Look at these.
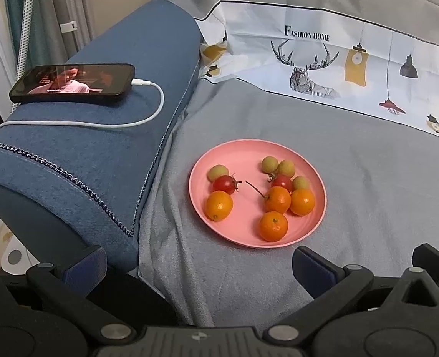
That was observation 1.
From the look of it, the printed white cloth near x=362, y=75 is 669 mm from the camera.
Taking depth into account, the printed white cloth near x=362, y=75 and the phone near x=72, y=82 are 693 mm apart.
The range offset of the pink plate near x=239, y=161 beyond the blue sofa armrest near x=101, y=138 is 171 mm.
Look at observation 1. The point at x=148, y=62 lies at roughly 407 mm from the camera.
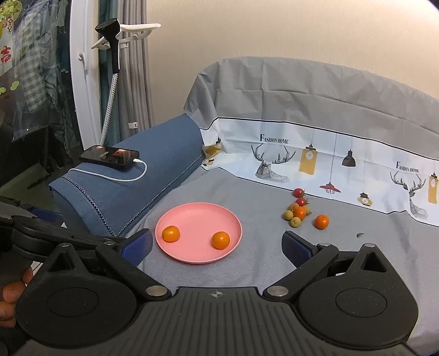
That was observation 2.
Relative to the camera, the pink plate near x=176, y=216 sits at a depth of 513 mm.
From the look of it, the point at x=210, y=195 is 615 mm from the camera.
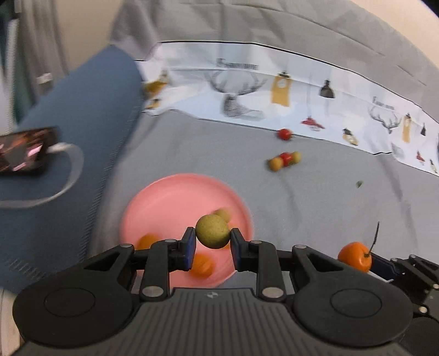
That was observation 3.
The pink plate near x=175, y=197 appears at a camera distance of 348 mm.
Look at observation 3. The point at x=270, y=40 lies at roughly 480 mm from the camera.
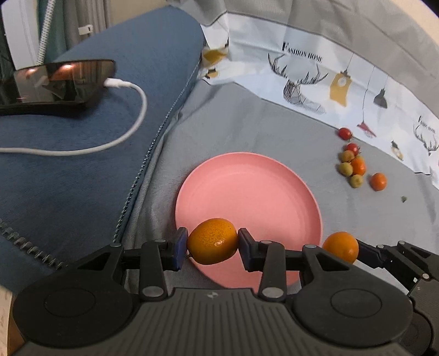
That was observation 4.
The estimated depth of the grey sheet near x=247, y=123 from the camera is 377 mm.
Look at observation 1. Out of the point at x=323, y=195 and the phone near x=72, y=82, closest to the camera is the phone near x=72, y=82.
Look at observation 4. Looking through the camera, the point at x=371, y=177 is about 349 mm away.
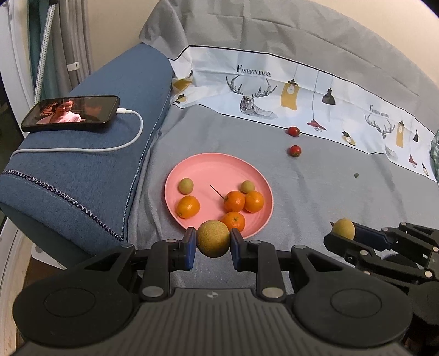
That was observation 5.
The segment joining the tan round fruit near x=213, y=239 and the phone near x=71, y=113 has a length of 268 mm.
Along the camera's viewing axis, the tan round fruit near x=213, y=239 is 130 mm out.
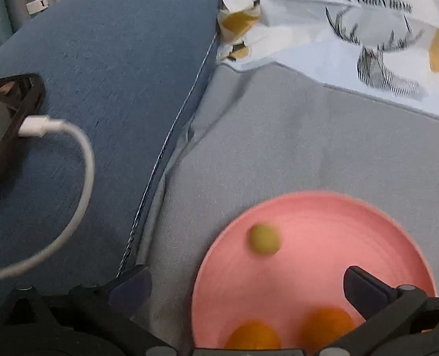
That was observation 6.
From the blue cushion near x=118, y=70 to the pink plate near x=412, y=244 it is 278 mm.
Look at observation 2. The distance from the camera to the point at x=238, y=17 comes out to 746 mm.
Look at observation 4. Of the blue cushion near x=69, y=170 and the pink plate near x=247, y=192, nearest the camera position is the blue cushion.
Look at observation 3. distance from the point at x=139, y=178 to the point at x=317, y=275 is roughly 339 mm
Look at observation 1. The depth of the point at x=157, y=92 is 374 mm.
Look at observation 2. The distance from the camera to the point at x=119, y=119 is 921 mm.
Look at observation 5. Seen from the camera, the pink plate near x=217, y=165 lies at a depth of 428 mm.
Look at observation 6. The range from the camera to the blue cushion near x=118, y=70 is 203 mm.
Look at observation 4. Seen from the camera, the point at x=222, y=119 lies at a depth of 362 mm.
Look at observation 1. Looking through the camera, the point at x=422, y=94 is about 634 mm away.
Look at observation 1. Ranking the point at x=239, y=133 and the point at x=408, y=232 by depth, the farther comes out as the point at x=239, y=133.
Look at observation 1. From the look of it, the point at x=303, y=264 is 126 mm from the camera.
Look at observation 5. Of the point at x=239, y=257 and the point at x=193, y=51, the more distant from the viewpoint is the point at x=193, y=51.
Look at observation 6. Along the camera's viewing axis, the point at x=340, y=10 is 434 mm out.
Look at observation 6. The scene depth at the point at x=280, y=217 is 246 mm.
